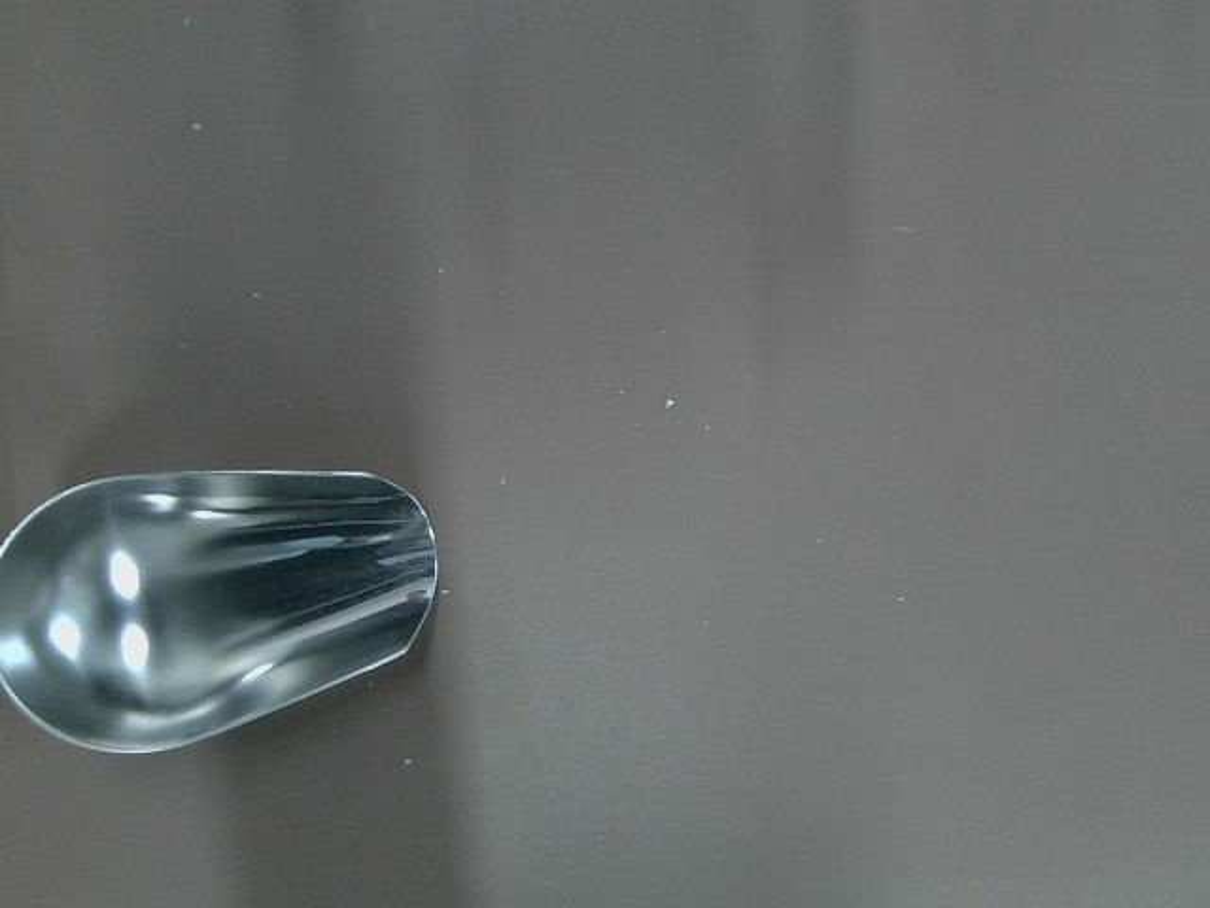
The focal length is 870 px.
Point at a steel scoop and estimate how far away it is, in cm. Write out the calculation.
Location: (208, 606)
Opposite edges: (219, 471), (219, 733)
Apparent span = 733 - 471 = 262 px
Actual span ≈ 9.3 cm
Depth = focal length * actual span / apparent span = 870 * 9.3 / 262 = 30.9 cm
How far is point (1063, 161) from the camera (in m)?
0.326
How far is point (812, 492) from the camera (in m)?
0.339
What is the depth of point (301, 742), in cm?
34.7
